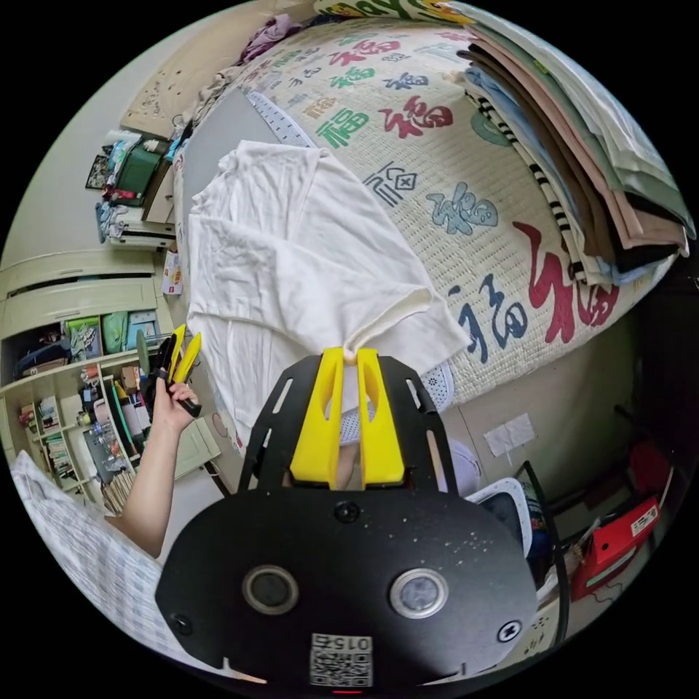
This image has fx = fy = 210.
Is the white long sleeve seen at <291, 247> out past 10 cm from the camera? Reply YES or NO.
YES
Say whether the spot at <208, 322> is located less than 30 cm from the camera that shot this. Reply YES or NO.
NO
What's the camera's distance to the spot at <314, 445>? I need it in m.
0.067 m
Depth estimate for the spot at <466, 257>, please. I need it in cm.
22.4 cm
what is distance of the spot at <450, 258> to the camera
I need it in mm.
233 mm
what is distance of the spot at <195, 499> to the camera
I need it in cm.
160.4 cm
